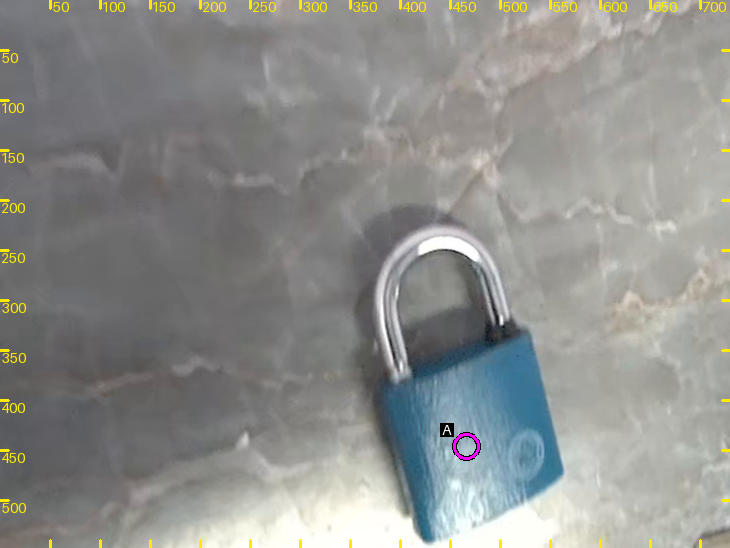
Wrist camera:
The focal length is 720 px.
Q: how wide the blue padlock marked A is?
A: Somewhere near 4 centimetres.
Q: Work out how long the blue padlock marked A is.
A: I make the blue padlock marked A about 6 centimetres.
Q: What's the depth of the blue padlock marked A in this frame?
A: About 16 centimetres from the camera.
